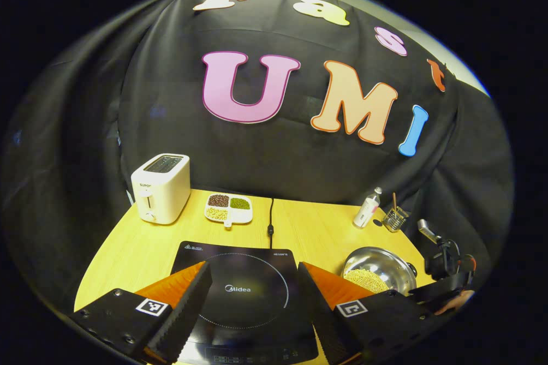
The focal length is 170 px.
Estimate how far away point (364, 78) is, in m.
0.409
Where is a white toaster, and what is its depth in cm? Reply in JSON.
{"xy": [161, 176], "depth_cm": 41.4}
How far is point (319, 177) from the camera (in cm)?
63.4
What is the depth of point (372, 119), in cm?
48.6
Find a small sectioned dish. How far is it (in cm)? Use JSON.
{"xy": [226, 207], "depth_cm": 56.8}
